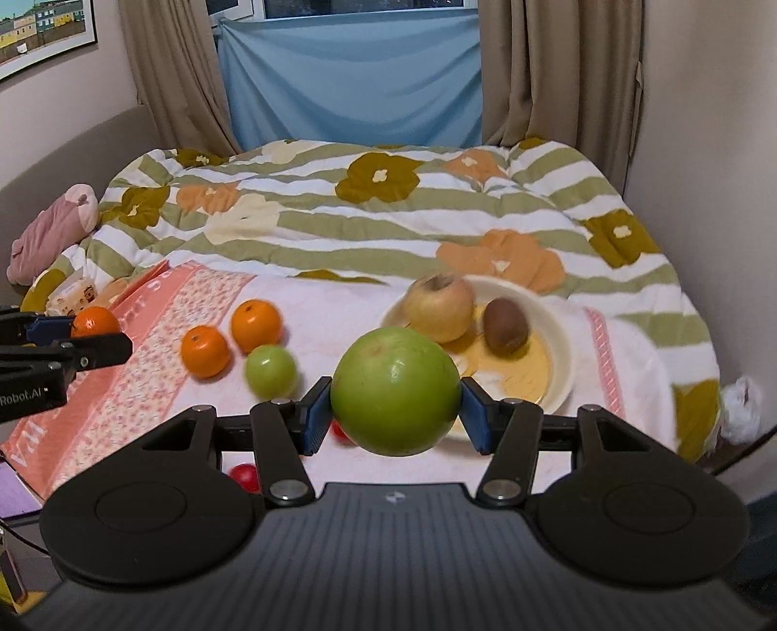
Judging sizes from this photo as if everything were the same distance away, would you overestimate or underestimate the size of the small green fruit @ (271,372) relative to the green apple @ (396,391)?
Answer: Underestimate.
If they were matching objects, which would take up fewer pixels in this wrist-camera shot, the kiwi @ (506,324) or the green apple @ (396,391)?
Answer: The kiwi.
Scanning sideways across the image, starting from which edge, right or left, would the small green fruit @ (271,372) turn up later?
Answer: Right.
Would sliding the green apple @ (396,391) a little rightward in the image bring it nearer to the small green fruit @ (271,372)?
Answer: No.
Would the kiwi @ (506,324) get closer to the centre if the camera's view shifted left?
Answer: No.
